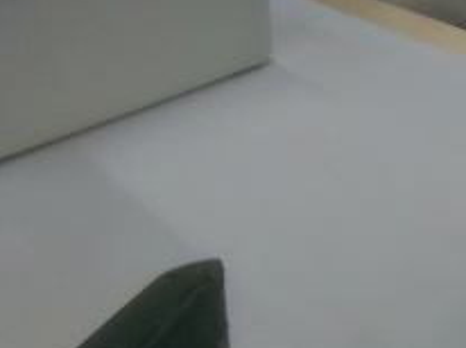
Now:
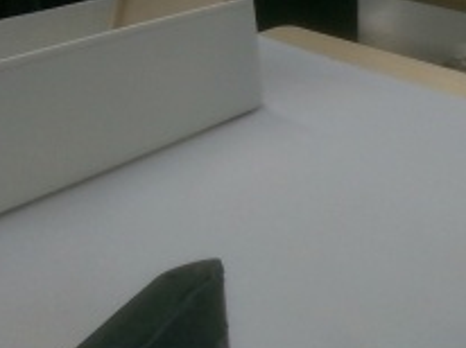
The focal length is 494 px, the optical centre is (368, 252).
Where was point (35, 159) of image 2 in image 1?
[28, 106]
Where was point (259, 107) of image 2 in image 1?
[267, 62]
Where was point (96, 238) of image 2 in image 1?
[92, 193]
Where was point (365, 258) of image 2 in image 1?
[370, 228]
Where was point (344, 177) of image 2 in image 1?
[352, 141]
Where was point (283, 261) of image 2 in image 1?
[286, 226]
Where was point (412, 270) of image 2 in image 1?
[419, 243]
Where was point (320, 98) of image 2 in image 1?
[329, 55]
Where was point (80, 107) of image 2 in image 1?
[76, 53]
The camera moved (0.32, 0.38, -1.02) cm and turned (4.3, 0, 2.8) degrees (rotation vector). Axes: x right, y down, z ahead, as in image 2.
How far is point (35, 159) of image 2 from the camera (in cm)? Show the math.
Match in image 1: (28, 106)
Lens distortion: small
Corrected for the turn = (28, 106) rotated by (-4.3, 0, -2.8) degrees = (28, 162)
Parallax in x = 28 - 35 = -7 px, too small to triangulate
Depth ~ 32.8 cm
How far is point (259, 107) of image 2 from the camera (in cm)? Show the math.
Match in image 1: (267, 62)
Lens distortion: small
Corrected for the turn = (267, 62) rotated by (-4.3, 0, -2.8) degrees = (261, 108)
Parallax in x = 261 - 259 = 2 px, too small to triangulate
Depth ~ 44.8 cm
